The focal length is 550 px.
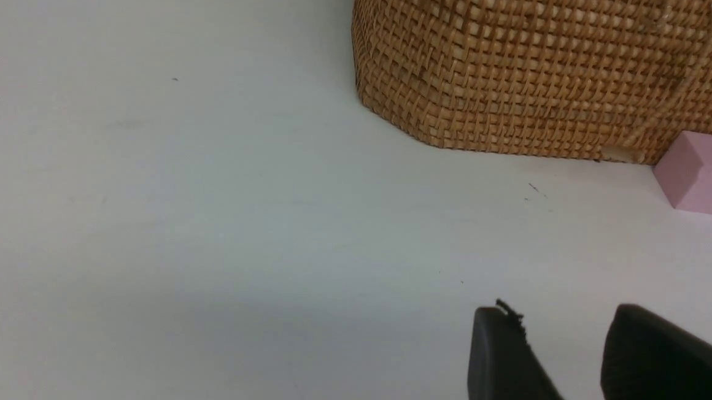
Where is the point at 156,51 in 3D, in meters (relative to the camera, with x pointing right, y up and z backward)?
(-0.127, 0.094, -0.352)

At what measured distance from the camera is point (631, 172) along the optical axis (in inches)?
14.08

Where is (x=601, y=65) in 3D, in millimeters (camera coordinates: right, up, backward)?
(133, 72, -304)

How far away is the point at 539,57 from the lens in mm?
296

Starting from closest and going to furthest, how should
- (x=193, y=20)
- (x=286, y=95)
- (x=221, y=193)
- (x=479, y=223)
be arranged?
1. (x=221, y=193)
2. (x=479, y=223)
3. (x=286, y=95)
4. (x=193, y=20)

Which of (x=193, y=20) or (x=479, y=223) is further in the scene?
(x=193, y=20)

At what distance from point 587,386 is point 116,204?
8.88 inches

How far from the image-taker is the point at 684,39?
29.6cm

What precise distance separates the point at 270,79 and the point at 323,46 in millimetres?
61

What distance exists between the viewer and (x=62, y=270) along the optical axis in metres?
0.229

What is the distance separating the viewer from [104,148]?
283 mm

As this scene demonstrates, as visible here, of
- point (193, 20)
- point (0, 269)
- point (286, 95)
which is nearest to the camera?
point (0, 269)

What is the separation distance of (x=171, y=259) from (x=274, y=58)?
178 mm

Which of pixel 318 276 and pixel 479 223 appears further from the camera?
pixel 479 223

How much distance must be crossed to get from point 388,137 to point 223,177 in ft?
0.344

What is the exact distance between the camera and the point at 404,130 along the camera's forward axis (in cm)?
34.0

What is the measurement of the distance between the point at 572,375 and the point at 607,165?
167mm

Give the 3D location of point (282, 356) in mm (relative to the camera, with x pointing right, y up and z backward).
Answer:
(-30, -63, -221)

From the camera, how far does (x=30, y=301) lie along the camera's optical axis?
21.7 centimetres

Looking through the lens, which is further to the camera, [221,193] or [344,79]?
[344,79]

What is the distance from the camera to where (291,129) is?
32.3cm

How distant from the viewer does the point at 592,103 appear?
1.053 feet

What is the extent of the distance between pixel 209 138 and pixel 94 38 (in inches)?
4.61
